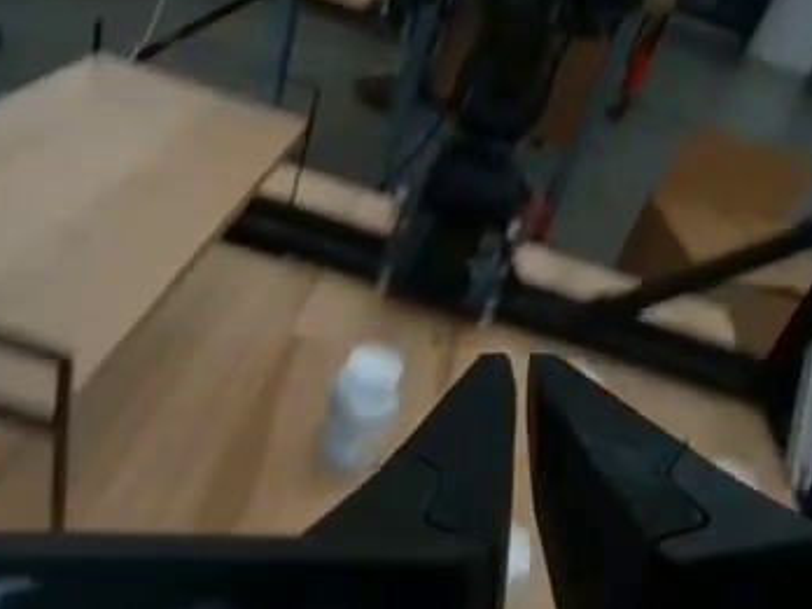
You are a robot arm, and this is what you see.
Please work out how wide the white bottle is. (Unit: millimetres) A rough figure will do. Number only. 47
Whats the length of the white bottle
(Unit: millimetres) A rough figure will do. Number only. 94
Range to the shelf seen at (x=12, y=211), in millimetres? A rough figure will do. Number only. 442
